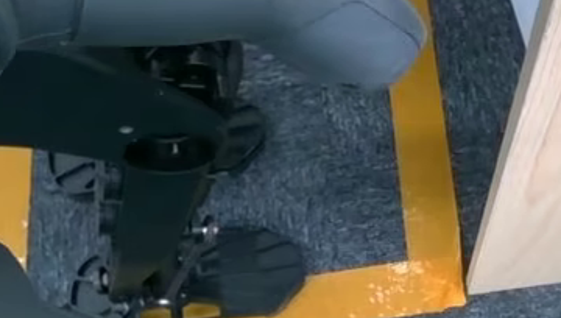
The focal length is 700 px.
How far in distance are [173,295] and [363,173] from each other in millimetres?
244

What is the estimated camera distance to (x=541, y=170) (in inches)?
16.73

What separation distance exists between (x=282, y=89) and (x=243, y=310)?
0.874ft

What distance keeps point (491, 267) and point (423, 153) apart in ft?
0.649

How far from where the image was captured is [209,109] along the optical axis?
1.195ft

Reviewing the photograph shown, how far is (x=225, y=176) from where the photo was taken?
816 mm

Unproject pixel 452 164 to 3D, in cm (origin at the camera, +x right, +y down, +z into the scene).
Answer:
(19.5, 0.6, 77.7)

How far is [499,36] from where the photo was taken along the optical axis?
83.2cm

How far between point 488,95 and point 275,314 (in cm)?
35.1

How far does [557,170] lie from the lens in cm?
42.7

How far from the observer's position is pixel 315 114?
82.8 centimetres

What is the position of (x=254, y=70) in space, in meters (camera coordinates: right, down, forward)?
(-0.026, -0.103, 0.862)

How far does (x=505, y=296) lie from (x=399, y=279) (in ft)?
0.378

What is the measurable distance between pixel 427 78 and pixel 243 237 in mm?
285

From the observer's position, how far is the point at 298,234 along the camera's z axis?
2.546 ft

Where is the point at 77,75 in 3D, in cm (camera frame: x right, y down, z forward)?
(-8.1, -3.3, 31.1)

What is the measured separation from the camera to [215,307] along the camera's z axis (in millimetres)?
747

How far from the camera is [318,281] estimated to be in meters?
0.752
